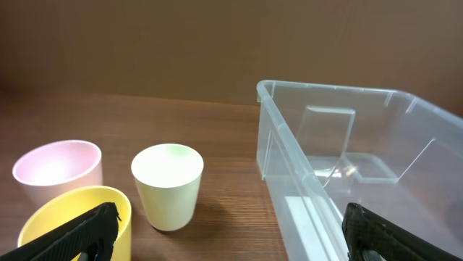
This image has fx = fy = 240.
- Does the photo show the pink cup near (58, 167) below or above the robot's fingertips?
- Above
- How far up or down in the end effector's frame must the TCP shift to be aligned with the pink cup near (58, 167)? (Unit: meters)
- Down 0.089 m
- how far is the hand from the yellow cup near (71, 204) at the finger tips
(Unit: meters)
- 0.188 m
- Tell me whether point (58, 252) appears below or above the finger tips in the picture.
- Below
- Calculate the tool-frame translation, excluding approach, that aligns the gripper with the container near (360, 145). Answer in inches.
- Right 10.0 in, then down 6.1 in
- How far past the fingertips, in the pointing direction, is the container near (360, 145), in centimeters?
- 33.0 cm
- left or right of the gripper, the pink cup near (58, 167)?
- Left
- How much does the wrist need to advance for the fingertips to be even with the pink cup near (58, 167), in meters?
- 0.159 m
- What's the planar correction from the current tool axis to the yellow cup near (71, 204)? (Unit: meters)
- Left 0.145 m, then down 0.080 m
